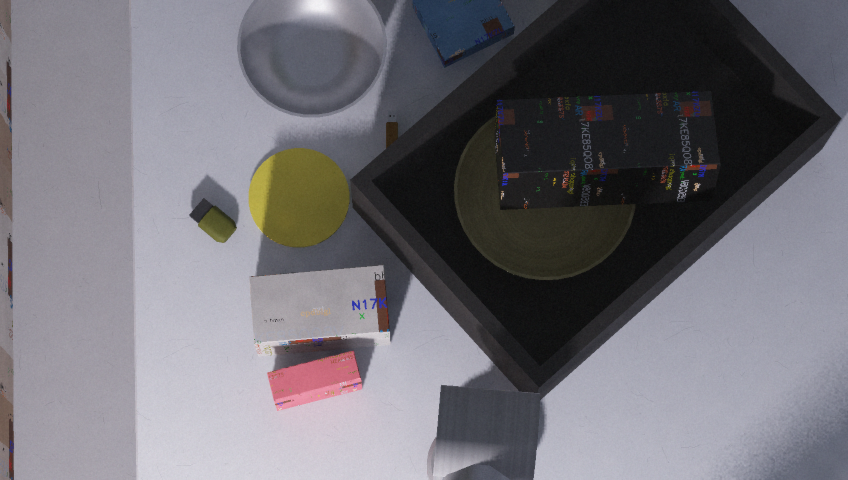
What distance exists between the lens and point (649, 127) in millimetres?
2485

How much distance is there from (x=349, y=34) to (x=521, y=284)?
11.77 inches

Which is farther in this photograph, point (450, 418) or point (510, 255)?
point (510, 255)

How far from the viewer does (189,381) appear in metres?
2.567

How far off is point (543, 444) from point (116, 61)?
107.9 cm

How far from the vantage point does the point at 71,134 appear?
3393mm

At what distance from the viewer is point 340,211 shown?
2597 millimetres

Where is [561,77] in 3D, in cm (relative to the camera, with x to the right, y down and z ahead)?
(13.4, -15.9, 262.7)

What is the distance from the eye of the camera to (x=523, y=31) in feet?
8.251

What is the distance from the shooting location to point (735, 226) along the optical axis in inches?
102.38

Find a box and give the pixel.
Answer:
[315,380]

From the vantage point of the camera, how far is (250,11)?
2595 mm

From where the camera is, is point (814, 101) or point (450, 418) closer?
point (450, 418)

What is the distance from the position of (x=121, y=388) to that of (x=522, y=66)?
952 millimetres

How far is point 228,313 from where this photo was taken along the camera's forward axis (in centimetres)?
258.0

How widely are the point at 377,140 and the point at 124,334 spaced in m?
0.823

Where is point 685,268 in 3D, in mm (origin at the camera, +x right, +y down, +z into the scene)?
(250, 27, 2568)

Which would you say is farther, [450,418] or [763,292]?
[763,292]
